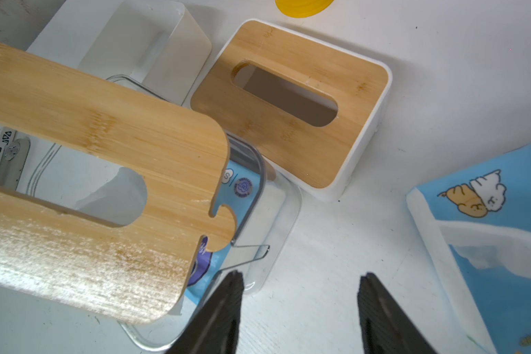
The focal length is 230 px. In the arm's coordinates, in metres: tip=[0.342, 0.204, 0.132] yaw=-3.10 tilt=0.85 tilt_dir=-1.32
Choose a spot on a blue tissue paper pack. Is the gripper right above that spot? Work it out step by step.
Blue tissue paper pack: pixel (519, 222)
Going straight down, the gripper lands at: (329, 264)
Offset right in the image ≈ 0.118 m
Offset up in the image ≈ 0.027 m
Image right, in the arm's axes = (cos(yaw), sin(yaw)) = (cos(-3.10), sin(-3.10)) = (-0.999, -0.042)
Image up, in the arm's axes = (-sin(yaw), cos(yaw)) = (0.042, -0.999)
Move = offset right × image right + offset up × image up = 0.118 × (-0.999, -0.042) + 0.027 × (0.042, -0.999) = (-0.117, -0.032) m
Goal = tip + move = (0.342, 0.204) + (-0.117, -0.032) = (0.225, 0.172) m
Length of the move = √((-0.117)² + (-0.032)²) = 0.121 m
Lined up (within 0.02 m)? 0.121 ≥ 0.02, so no
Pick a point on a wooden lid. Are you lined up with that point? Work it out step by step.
Wooden lid: pixel (308, 149)
Going straight down, the gripper lands at: (329, 264)
Offset right in the image ≈ -0.007 m
Offset up in the image ≈ 0.084 m
Image right, in the arm's axes = (cos(yaw), sin(yaw)) = (cos(-3.10), sin(-3.10)) = (-0.999, -0.042)
Image up, in the arm's axes = (-sin(yaw), cos(yaw)) = (0.042, -0.999)
Move = offset right × image right + offset up × image up = -0.007 × (-0.999, -0.042) + 0.084 × (0.042, -0.999) = (0.011, -0.084) m
Goal = tip + move = (0.342, 0.204) + (0.011, -0.084) = (0.353, 0.120) m
Length of the move = √(0.011² + (-0.084)²) = 0.085 m
Lined up (within 0.02 m)? 0.085 ≥ 0.02, so no
